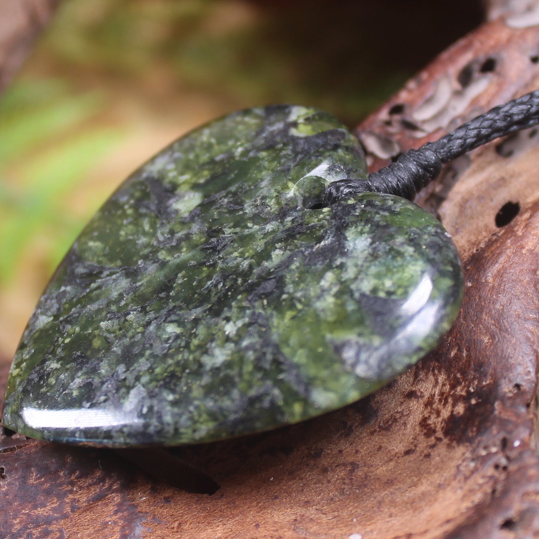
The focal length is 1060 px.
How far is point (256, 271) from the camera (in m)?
0.090
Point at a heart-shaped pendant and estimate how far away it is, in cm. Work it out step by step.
Position in the image: (233, 291)
Edge pixels: (7, 390), (430, 215)
Size in pixels = √((430 − 7)² + (390 − 215)²) = 458 px
Actual size ≈ 3.9 cm
Depth = focal length × actual size ÷ size in pixels = 1060 × 3.9 ÷ 458 = 9.0 cm
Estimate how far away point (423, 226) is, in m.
0.088
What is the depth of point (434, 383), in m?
0.093
